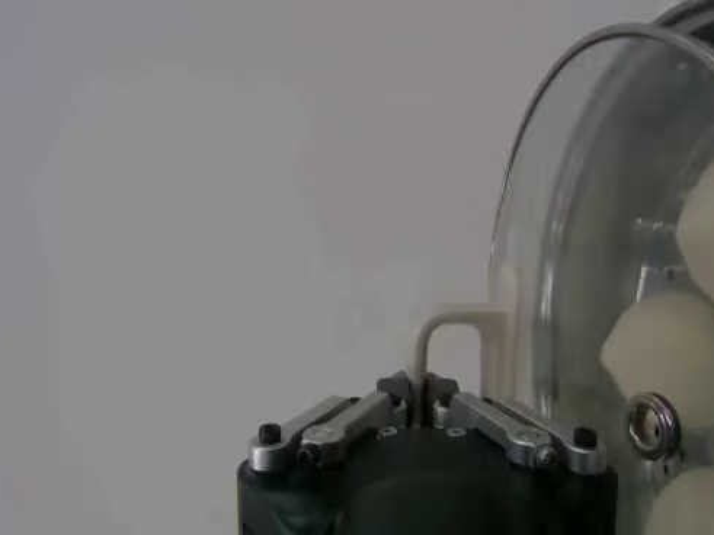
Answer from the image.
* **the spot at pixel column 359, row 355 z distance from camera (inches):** 19.6
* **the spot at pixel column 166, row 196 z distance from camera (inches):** 20.0
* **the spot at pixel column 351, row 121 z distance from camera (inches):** 19.1
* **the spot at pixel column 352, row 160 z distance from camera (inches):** 19.2
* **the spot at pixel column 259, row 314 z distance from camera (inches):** 19.9
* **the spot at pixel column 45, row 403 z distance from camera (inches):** 21.0
